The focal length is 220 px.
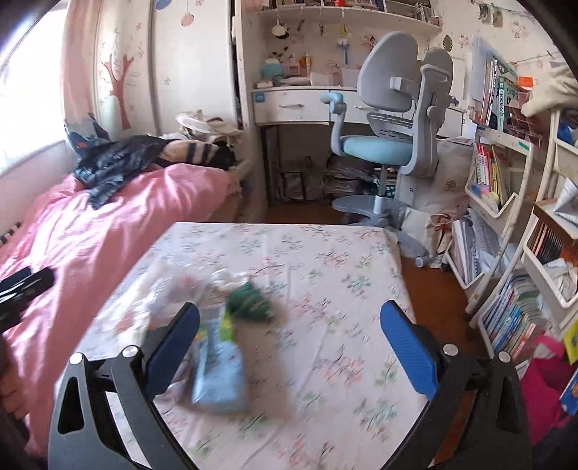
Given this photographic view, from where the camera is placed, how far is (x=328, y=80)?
103.3 cm

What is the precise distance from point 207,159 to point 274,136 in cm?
81.2

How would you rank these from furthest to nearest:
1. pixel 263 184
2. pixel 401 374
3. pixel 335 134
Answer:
pixel 263 184 → pixel 335 134 → pixel 401 374

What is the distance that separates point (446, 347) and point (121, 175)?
3.042ft

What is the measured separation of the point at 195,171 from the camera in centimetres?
69.1

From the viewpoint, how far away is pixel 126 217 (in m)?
0.455

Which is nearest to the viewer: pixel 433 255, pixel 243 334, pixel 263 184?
pixel 243 334

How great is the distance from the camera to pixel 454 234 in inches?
29.06

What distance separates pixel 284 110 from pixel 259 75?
0.338 m

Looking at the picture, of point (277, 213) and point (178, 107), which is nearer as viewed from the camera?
point (178, 107)

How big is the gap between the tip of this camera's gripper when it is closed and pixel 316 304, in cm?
18.3

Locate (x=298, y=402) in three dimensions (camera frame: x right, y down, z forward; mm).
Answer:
(10, 165, 188)

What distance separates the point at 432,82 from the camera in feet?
1.383

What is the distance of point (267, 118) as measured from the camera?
1.083 metres

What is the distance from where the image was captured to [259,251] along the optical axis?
1.340 ft

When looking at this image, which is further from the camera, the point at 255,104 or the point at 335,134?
the point at 255,104

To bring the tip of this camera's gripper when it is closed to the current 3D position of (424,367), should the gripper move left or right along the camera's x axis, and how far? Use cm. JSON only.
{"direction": "right", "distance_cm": 4.8}

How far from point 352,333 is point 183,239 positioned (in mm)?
384

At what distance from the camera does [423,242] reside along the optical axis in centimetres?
90.7

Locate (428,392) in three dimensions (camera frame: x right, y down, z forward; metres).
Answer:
(0.049, 0.052, 0.053)

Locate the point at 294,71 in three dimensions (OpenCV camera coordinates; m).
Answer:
(0.039, -1.158, 1.173)

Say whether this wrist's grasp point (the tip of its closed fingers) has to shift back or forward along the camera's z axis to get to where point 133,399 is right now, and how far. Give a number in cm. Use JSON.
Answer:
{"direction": "back", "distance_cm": 9.0}

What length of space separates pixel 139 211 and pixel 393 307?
0.609 meters

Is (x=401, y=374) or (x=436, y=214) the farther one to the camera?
(x=436, y=214)

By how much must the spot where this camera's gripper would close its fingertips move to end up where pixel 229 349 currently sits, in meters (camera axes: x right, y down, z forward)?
(-0.063, 0.076, 0.080)

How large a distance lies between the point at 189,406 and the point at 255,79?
1.394 metres

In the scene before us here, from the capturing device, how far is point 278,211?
1491 millimetres
